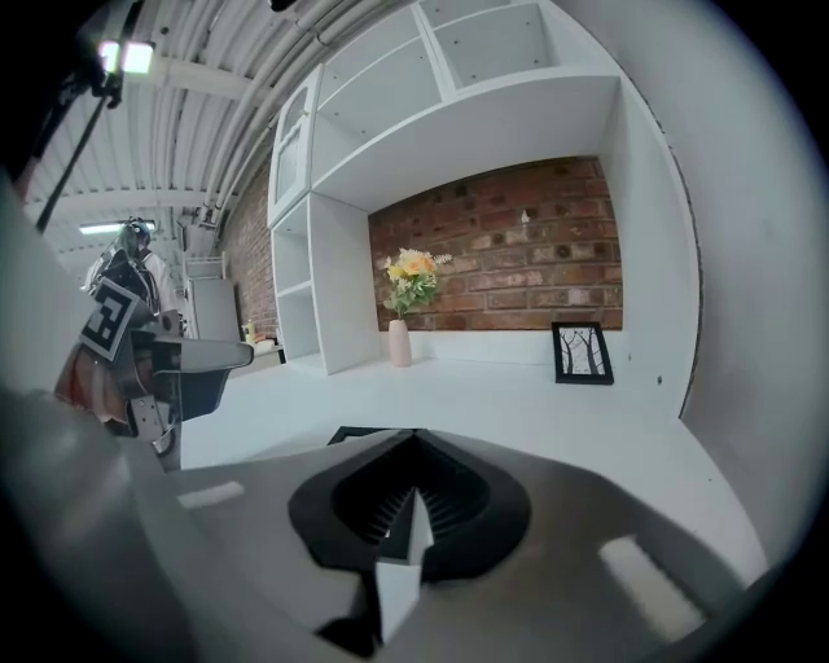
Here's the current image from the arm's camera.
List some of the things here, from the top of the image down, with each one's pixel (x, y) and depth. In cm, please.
1. yellow flower bouquet: [413, 275]; 41.2 cm
2. white shelf unit: [327, 314]; 49.0 cm
3. pink vase: [399, 341]; 50.3 cm
4. black picture frame: [564, 374]; 31.1 cm
5. black picture frame: [343, 433]; 23.1 cm

